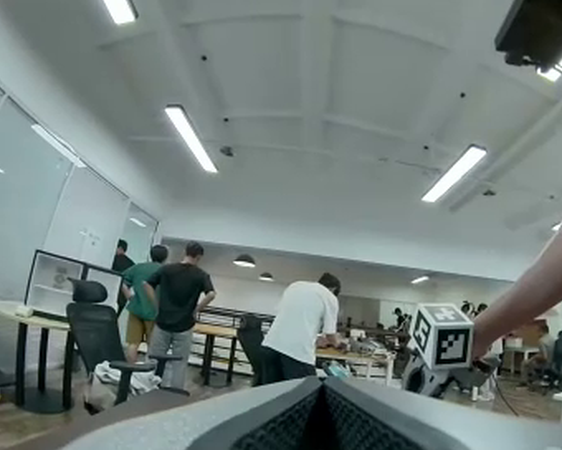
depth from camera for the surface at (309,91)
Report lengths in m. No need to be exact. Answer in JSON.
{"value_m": 3.1}
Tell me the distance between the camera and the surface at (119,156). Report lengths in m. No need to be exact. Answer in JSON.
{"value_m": 3.3}
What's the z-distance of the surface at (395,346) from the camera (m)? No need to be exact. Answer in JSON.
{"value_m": 3.8}
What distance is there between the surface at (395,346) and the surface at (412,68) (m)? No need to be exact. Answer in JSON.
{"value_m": 4.3}
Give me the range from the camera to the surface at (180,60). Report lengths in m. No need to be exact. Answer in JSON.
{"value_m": 2.6}
